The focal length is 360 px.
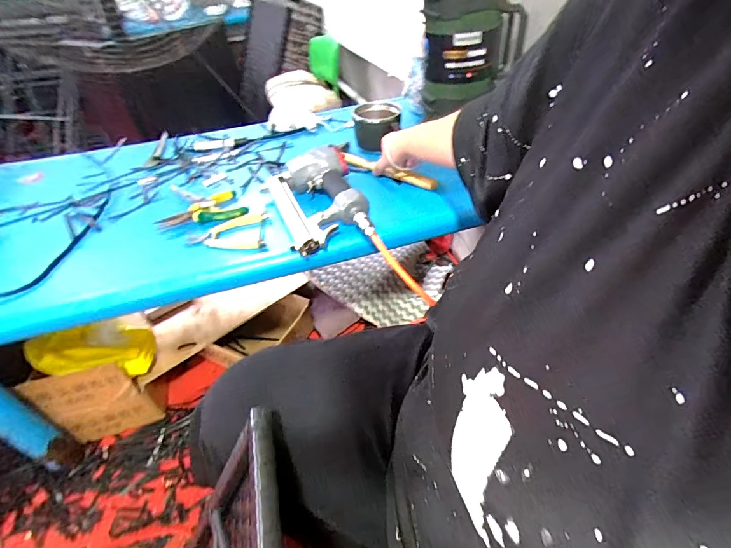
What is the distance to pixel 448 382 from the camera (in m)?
0.220

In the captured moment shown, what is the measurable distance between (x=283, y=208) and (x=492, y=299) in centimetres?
50.2

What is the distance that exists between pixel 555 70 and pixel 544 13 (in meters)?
0.610

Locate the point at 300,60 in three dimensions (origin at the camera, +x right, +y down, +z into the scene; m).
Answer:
(-0.368, -1.220, 2.044)

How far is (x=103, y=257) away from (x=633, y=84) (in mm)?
668

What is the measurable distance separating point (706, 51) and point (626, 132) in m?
0.034

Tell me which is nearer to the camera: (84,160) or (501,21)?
(501,21)

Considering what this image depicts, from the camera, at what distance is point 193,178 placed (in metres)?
0.775

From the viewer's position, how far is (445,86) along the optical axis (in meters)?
0.737

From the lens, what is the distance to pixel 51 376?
73.3 centimetres

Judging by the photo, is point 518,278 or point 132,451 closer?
point 518,278

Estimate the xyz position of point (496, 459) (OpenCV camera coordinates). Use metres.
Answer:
(0.066, 0.093, 0.180)

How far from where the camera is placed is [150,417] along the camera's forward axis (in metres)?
0.884

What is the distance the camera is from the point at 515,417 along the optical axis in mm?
175

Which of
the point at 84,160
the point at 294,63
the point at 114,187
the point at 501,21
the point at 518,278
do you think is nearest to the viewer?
the point at 518,278

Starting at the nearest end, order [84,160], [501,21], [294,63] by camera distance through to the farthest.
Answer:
[501,21] < [84,160] < [294,63]

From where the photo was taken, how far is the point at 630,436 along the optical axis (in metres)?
0.142

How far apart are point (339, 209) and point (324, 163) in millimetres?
145

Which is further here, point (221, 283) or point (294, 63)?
point (294, 63)

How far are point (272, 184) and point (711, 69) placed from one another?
626 millimetres

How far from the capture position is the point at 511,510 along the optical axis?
171mm

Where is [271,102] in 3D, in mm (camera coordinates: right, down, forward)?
(-472, -872, 1816)

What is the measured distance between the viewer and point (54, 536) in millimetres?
732
